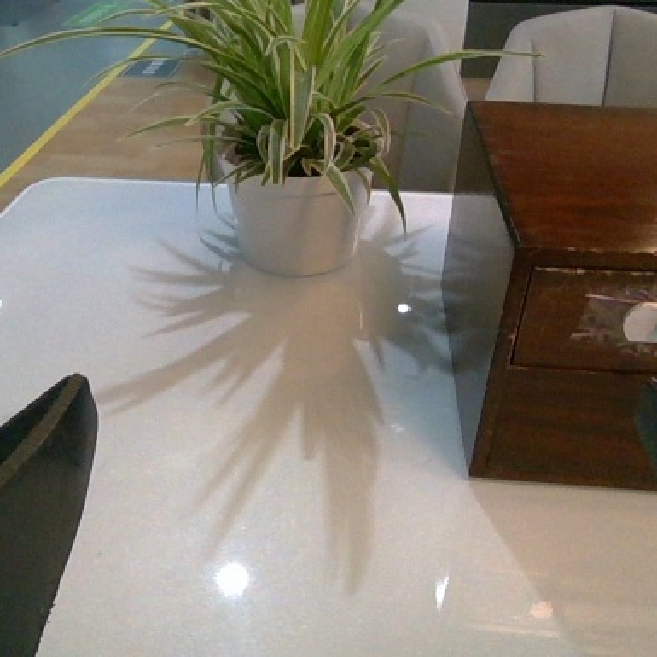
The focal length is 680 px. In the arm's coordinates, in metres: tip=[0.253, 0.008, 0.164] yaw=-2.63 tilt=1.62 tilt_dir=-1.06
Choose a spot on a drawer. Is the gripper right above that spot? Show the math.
Drawer: pixel (574, 314)
Going straight down, the gripper lands: below the picture
Error right in the picture ~ 0.161 m
Error up in the picture ~ 0.267 m
Picture right, in the arm's axes = (cos(yaw), sin(yaw)) = (cos(-2.63), sin(-2.63)) = (-0.872, -0.490)
Picture up, in the arm's axes = (-sin(yaw), cos(yaw)) = (0.490, -0.872)
Move = error right * picture right + error up * picture up = 0.161 * (-0.872, -0.490) + 0.267 * (0.490, -0.872) = (-0.010, -0.312) m
New position = tip + move = (0.253, 0.008) + (-0.010, -0.312) = (0.243, -0.304) m
Distance to move = sqrt((-0.010)**2 + (-0.312)**2) = 0.312 m
Lined up (within 0.02 m)? 0.312 >= 0.02, so no
